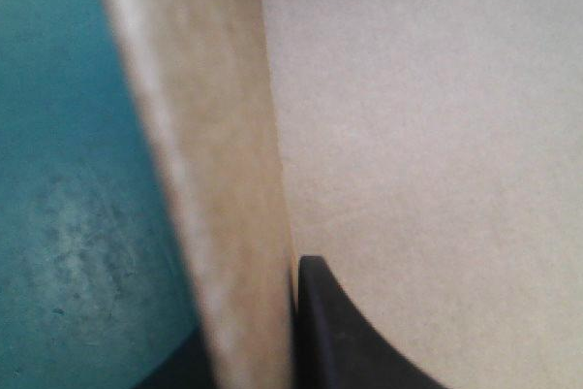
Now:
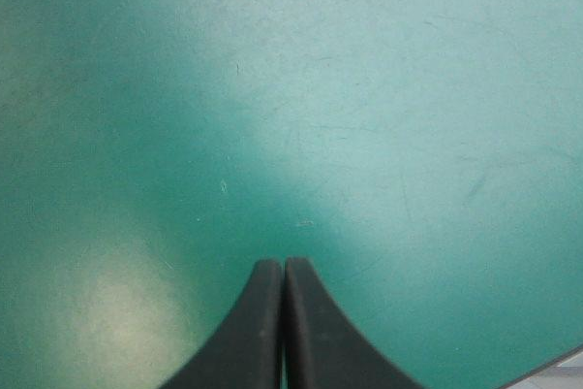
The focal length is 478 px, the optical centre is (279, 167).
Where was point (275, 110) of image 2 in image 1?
out of view
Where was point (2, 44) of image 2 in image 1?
out of view
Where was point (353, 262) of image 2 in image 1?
out of view
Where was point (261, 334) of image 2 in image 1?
on the gripper
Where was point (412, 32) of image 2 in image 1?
out of view
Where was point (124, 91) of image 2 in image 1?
out of view
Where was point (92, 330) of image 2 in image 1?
out of view
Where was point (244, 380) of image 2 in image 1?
on the gripper
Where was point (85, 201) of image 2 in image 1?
out of view
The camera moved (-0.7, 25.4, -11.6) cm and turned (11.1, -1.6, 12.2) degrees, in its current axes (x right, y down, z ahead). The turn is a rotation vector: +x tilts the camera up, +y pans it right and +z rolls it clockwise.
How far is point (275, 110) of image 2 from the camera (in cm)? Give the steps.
Match in image 1: out of view, so can't triangulate
Estimated depth: about 28.1 cm
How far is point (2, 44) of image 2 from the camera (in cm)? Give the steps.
Match in image 1: out of view, so can't triangulate
Estimated depth: about 28.7 cm
